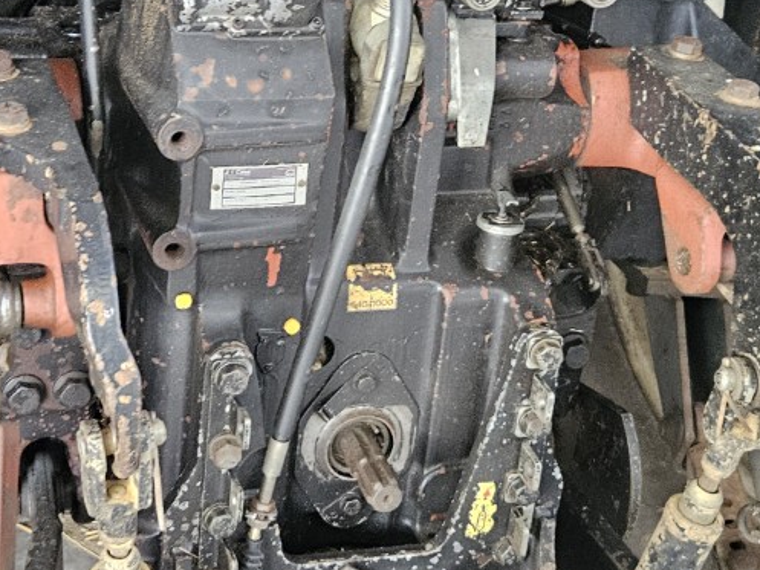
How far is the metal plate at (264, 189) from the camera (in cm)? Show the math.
Edges: (210, 189), (307, 183)
Physical size ≈ 9.4 cm
Size in the image = sqrt((307 - 210)^2 + (189 - 183)^2) = 97 px
Focal length ≈ 1460 px
Depth = focal length * physical size / size in the image = 1460 * 9.4 / 97 = 141.5 cm
